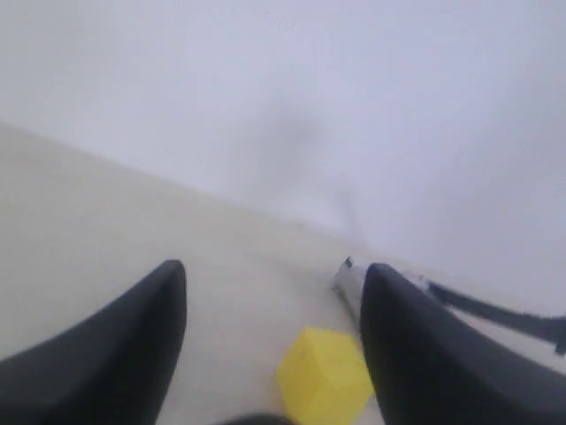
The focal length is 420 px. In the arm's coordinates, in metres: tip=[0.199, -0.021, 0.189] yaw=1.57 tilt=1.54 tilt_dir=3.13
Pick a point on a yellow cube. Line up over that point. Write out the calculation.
Yellow cube: pixel (323, 376)
Where the gripper would land: below the picture
Offset right in the picture ~ 0.135 m
Offset up in the picture ~ 0.183 m
Picture right, in the arm's axes = (cos(yaw), sin(yaw)) = (cos(1.57), sin(1.57)) = (0.001, 1.000)
Picture up, in the arm's axes = (-sin(yaw), cos(yaw)) = (-1.000, 0.001)
Move = offset right * picture right + offset up * picture up = 0.135 * (0.001, 1.000) + 0.183 * (-1.000, 0.001) = (-0.183, 0.135) m
Goal = tip + move = (0.199, -0.021) + (-0.183, 0.135) = (0.016, 0.114) m
Distance to move = sqrt((-0.183)**2 + 0.135**2) = 0.227 m
Lined up to begin with (within 0.02 m)? 0.227 >= 0.02, so no
